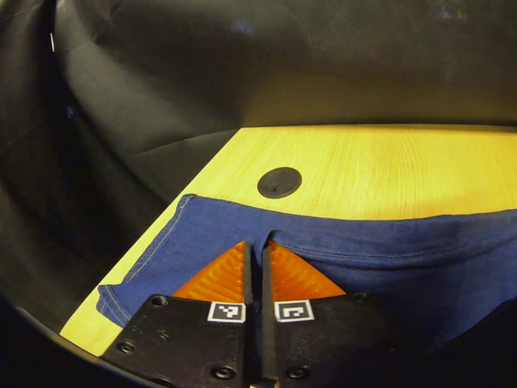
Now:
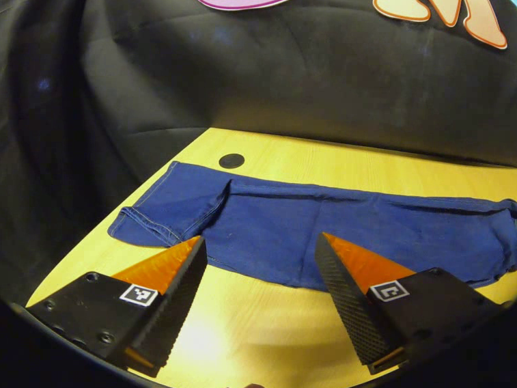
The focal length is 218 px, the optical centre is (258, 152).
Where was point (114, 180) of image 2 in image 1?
[136, 208]
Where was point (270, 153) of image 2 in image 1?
[342, 158]
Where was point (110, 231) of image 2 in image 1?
[99, 309]
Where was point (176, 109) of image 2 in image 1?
[190, 111]
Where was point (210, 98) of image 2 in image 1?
[228, 84]
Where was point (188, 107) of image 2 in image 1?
[204, 105]
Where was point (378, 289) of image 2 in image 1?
on the gripper
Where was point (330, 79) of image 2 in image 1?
[415, 18]
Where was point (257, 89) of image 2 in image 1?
[299, 53]
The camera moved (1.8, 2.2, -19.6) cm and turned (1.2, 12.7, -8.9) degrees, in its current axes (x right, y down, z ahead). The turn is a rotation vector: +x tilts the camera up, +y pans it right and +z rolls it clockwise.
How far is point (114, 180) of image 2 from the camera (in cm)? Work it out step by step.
Same point in image 1: (136, 208)
Lens distortion: too large to triangulate
Depth by eye: about 64.8 cm
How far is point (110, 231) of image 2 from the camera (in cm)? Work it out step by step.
Same point in image 1: (99, 309)
Lens distortion: too large to triangulate
Depth by eye: about 27.8 cm
